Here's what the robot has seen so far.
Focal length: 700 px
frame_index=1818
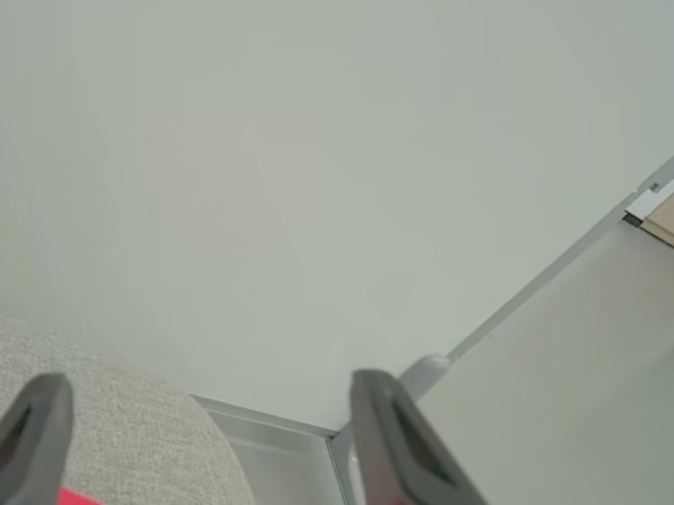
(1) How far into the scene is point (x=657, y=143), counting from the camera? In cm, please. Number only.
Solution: 69.4
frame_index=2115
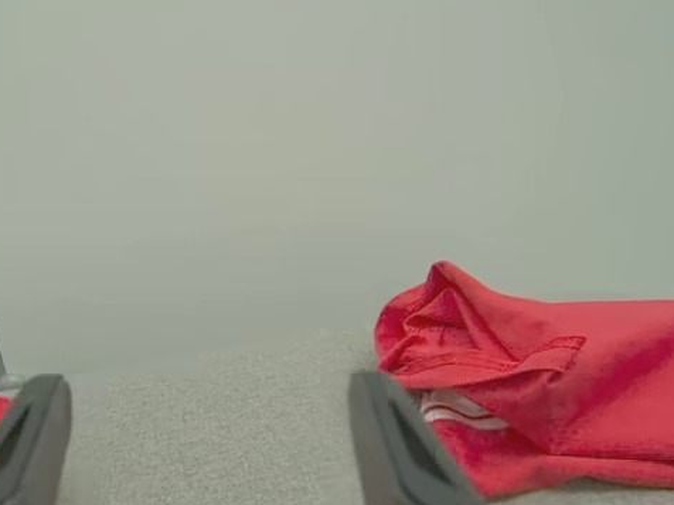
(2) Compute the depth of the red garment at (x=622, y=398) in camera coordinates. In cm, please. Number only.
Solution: 35.1
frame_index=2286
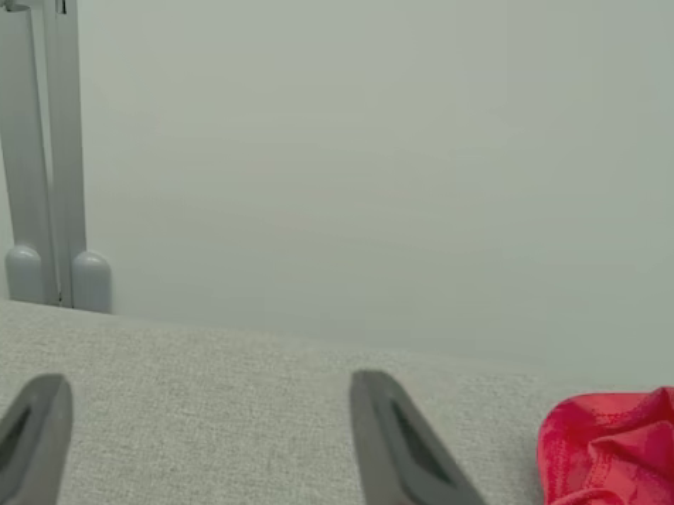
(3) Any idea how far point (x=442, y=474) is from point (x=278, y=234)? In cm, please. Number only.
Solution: 59.2
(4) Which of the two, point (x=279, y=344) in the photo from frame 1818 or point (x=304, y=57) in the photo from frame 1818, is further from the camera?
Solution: point (x=279, y=344) in the photo from frame 1818
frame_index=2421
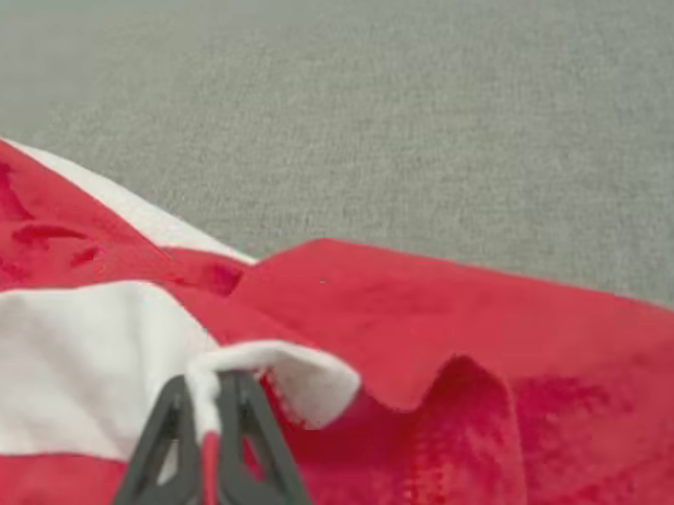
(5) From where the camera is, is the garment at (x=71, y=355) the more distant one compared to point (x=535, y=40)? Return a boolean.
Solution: false
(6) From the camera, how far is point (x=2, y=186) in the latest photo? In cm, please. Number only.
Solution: 21.9
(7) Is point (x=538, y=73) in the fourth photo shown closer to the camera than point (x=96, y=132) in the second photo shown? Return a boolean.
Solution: true
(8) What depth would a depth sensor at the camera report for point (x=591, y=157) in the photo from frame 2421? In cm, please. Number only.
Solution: 24.5
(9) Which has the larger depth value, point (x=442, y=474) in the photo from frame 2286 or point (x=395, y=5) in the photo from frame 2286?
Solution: point (x=395, y=5) in the photo from frame 2286
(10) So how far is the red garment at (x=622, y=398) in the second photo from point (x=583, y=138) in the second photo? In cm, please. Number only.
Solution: 53.4
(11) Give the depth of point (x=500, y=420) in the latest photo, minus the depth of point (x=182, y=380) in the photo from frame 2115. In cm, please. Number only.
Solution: -31.9
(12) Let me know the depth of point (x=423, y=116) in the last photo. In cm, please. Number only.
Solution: 27.2
